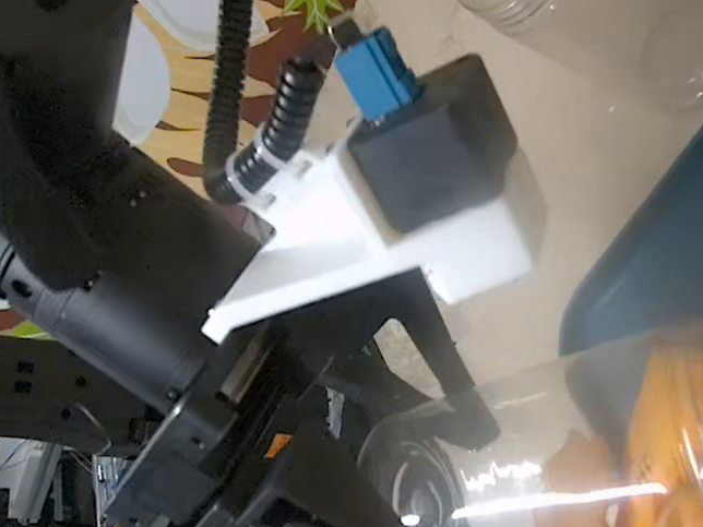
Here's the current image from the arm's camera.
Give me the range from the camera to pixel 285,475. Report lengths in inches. 7.3
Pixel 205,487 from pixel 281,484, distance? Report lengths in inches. 0.9
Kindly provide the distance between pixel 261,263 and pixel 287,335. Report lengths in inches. 0.8
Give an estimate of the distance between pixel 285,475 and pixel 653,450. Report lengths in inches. 3.9
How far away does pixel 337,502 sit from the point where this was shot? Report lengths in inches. 7.7
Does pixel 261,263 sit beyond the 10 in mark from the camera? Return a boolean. False
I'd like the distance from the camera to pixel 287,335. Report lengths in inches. 8.3
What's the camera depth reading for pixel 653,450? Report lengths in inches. 7.6
